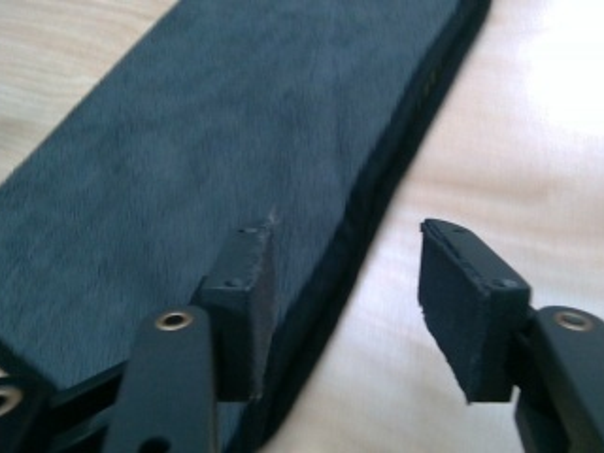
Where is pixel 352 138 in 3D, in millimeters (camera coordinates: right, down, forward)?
(23, -41, 189)

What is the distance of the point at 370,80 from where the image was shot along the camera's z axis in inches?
8.10

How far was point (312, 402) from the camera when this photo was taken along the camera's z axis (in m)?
0.138

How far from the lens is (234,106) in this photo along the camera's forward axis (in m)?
0.220

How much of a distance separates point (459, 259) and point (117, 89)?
0.814 ft

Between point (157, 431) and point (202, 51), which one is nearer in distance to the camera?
point (157, 431)

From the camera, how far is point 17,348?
177 millimetres

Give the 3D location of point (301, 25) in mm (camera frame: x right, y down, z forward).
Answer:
(0, -119, 242)

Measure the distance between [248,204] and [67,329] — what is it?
0.302 ft

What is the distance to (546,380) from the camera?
0.197 ft

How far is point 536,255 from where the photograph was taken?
0.143m

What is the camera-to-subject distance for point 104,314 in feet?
0.571

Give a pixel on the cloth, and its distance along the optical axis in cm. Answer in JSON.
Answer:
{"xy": [199, 121], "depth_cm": 22.1}

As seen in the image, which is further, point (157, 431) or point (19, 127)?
point (19, 127)

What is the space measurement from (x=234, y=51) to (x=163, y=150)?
0.256ft

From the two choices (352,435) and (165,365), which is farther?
(352,435)

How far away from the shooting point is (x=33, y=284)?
0.630 feet

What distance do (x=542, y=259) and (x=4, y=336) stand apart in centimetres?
22.1
